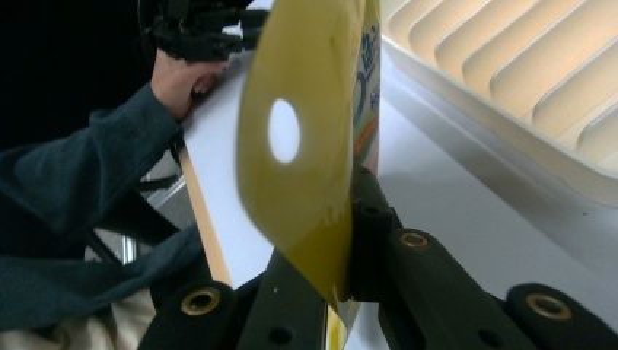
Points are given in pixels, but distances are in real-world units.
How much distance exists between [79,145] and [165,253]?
0.597 ft

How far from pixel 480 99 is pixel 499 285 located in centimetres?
11.2

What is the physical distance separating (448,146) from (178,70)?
0.318 m

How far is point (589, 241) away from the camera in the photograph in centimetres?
17.6

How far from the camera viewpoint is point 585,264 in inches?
6.82

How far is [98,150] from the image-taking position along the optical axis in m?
0.402

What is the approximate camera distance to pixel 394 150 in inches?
10.36

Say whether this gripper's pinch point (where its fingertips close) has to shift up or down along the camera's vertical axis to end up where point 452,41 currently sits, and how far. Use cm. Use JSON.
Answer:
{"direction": "up", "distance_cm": 9.6}

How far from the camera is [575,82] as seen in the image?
168mm

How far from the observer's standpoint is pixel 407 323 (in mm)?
65

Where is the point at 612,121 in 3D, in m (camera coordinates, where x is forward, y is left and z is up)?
(0.158, -0.152, 0.026)

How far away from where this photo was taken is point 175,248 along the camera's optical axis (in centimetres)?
38.3

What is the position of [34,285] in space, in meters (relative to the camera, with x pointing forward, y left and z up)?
(0.339, 0.295, -0.119)

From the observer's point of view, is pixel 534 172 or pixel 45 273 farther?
pixel 45 273

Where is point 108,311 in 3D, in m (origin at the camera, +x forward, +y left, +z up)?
(0.366, 0.233, -0.159)

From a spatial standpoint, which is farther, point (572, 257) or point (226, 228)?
point (226, 228)

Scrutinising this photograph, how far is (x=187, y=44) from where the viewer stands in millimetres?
358

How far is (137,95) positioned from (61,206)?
0.177m

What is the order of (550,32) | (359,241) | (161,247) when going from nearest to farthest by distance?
1. (359,241)
2. (550,32)
3. (161,247)

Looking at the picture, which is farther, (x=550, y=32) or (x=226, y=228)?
(x=226, y=228)

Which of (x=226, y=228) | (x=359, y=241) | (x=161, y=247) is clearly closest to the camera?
(x=359, y=241)

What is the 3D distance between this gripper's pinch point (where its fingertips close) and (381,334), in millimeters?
139

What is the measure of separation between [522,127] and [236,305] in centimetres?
18.0

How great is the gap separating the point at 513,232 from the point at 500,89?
88mm

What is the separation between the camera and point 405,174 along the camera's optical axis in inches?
9.81

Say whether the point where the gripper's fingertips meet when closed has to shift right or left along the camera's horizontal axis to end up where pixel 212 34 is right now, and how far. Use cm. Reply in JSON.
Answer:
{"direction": "left", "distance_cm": 12.2}

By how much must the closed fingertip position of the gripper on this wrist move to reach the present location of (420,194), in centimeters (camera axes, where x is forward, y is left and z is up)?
(12.3, -7.5, -0.8)
